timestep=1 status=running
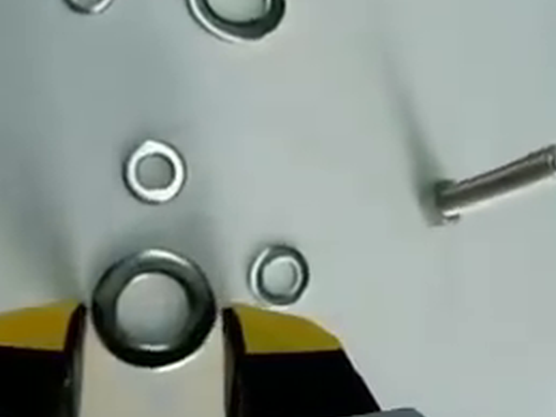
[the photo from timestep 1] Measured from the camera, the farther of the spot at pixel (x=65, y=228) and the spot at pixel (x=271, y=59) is the spot at pixel (x=271, y=59).
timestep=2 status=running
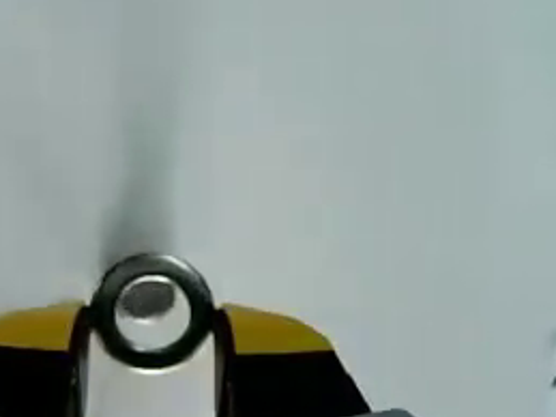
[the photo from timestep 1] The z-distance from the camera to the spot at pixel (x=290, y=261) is 5.4 inches.
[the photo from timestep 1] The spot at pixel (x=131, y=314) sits 4.8 inches from the camera.
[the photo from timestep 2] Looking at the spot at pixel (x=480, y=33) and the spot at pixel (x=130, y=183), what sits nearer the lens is the spot at pixel (x=130, y=183).
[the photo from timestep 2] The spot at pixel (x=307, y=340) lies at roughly 3.8 inches from the camera.
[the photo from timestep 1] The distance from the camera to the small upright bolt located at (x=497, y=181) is 4.9 inches.
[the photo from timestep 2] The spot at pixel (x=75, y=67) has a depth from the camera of 8.0 inches.
